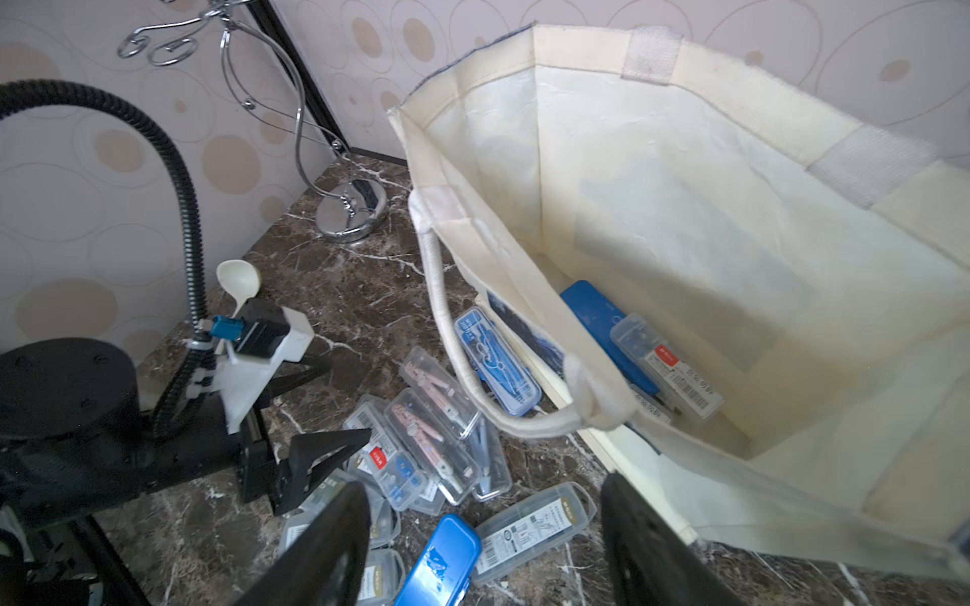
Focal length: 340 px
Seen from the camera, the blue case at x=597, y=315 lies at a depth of forty-two centimetres.
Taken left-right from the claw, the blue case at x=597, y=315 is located fourteen centimetres right.
